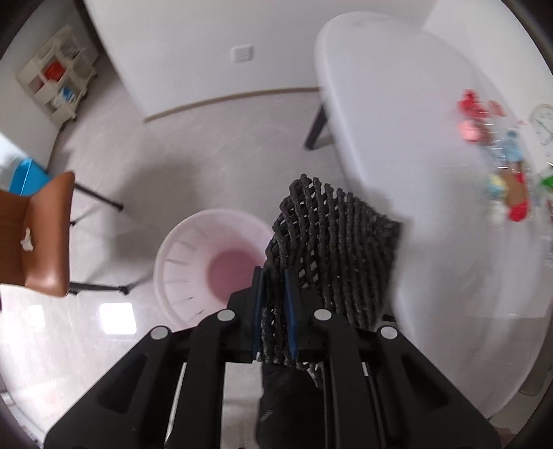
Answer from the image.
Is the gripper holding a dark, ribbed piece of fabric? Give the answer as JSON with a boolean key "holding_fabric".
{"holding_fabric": true}
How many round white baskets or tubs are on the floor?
Just one.
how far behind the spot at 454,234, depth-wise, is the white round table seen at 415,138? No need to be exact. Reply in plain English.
3 cm more distance.
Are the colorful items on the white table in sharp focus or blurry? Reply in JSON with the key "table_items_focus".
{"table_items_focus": "blurry"}
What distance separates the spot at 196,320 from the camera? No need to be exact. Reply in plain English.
Its depth is about 38 cm.
